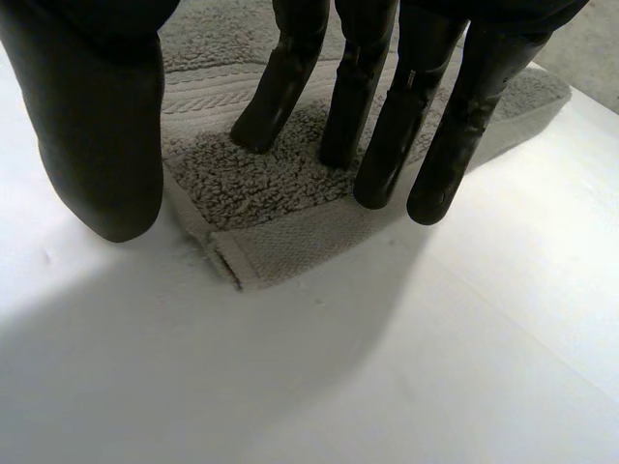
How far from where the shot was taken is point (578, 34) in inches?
19.97

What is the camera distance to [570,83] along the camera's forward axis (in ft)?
1.750

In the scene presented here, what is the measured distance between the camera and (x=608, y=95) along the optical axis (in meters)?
0.517

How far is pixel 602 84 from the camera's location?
0.516 metres

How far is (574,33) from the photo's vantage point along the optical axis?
50.9 cm

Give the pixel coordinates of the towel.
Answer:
(262, 185)
